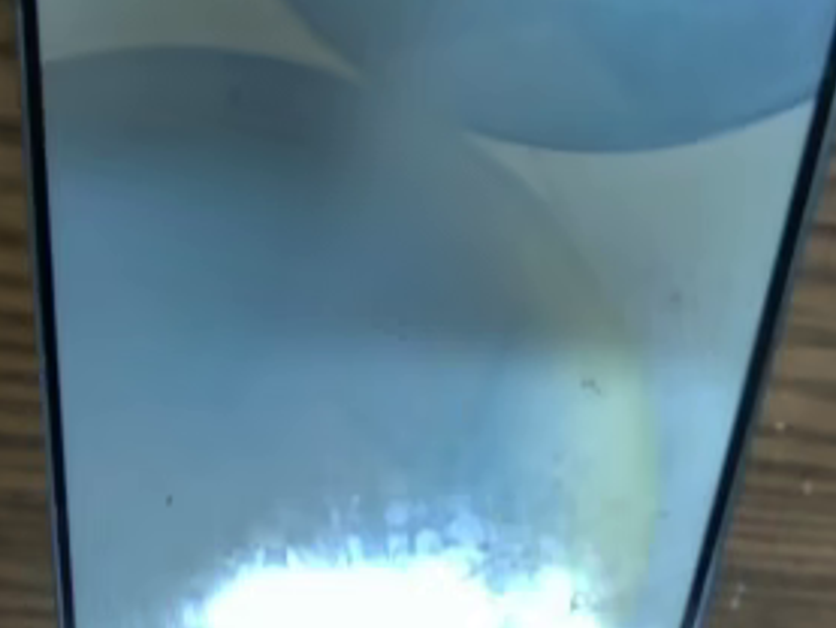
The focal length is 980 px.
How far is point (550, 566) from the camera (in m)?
0.114
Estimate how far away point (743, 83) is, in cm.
9.0
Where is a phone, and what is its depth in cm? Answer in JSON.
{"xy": [427, 140], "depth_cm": 9.4}
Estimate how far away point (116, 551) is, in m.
0.117
